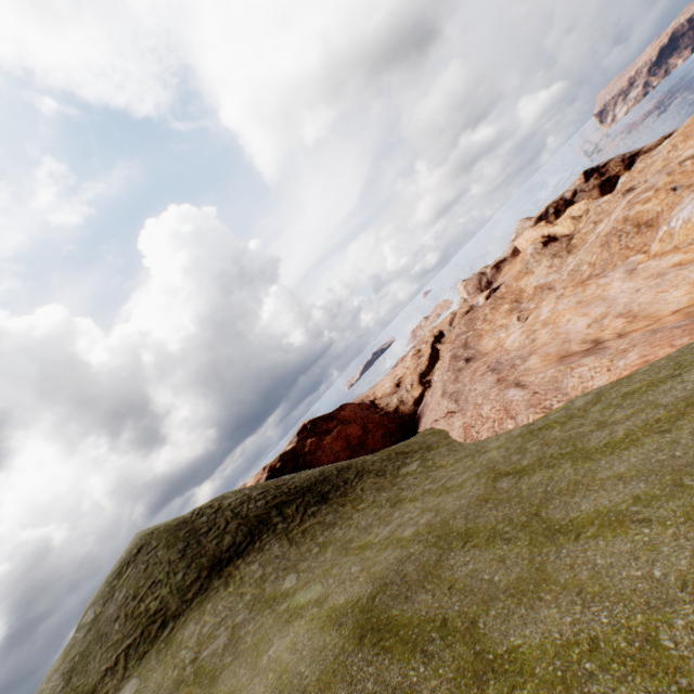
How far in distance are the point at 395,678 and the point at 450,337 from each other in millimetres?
53451

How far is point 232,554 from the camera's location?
18.1m

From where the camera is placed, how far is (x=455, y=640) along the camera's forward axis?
20.1ft

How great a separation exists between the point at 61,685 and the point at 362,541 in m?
15.5

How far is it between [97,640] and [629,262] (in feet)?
115

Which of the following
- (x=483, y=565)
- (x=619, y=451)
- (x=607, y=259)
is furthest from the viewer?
(x=607, y=259)

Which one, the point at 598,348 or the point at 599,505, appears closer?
the point at 599,505

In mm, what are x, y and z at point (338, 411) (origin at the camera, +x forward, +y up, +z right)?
(41469, -7711, -972)

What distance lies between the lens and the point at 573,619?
5020 millimetres

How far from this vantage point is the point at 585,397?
13445 mm

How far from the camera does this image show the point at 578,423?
11578mm

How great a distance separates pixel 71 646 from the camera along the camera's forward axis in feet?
57.5

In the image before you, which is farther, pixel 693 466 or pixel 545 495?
pixel 545 495

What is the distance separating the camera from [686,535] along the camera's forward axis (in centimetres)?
490

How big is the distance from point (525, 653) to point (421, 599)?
303cm

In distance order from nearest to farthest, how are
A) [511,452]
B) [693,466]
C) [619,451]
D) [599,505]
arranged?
[693,466], [599,505], [619,451], [511,452]

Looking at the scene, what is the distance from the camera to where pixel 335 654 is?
7262mm

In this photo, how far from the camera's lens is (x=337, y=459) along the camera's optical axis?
3516cm

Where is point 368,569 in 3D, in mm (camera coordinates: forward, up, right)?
(10672, -6853, 650)

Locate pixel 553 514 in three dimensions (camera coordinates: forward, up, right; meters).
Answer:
(7.86, -3.79, 4.68)

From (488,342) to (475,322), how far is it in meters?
7.63

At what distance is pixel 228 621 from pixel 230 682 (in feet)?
14.1

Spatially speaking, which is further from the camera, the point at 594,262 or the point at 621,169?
the point at 621,169
